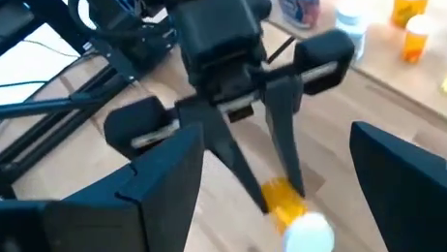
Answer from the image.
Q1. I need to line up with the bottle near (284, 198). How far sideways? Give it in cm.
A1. Right by 0.9 cm.

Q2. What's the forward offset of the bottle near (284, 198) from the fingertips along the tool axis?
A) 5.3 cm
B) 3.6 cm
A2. A)

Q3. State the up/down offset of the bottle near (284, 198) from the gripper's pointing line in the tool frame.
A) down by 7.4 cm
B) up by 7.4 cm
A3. A)

